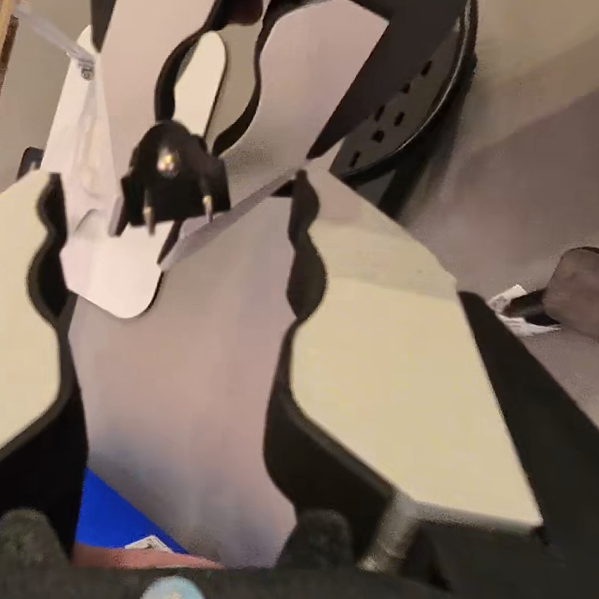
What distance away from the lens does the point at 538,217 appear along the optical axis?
311 millimetres

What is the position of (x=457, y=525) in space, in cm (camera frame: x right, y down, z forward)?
(1.5, 2.3, 6.9)

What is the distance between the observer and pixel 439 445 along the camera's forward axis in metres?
0.075

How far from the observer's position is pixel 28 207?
0.323ft

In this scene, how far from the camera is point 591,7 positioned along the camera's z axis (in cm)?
29.9

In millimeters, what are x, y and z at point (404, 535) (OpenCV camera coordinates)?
(10, 24, 69)

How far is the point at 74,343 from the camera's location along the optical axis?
17.59 inches

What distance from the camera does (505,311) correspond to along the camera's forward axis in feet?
0.954

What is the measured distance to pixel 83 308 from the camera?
443mm

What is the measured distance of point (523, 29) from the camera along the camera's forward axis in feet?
1.019

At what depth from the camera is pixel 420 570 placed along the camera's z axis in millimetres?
69

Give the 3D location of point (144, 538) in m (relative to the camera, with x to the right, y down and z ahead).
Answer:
(-0.106, 0.152, 0.381)
